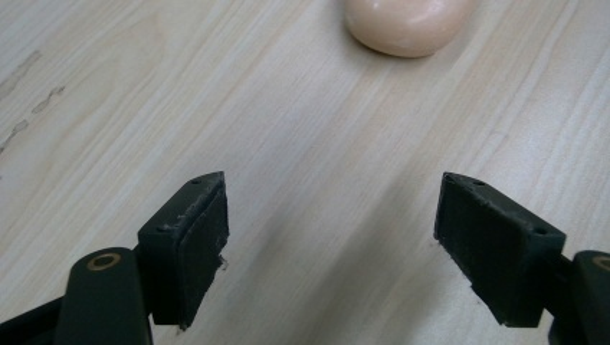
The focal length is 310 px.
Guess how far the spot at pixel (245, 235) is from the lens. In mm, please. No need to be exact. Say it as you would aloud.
one hundred twenty-eight millimetres
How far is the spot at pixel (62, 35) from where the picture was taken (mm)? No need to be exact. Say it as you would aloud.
one hundred sixty millimetres
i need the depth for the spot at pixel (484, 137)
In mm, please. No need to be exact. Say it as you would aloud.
one hundred thirty-one millimetres
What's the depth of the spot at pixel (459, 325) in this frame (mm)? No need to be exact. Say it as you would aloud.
one hundred fourteen millimetres
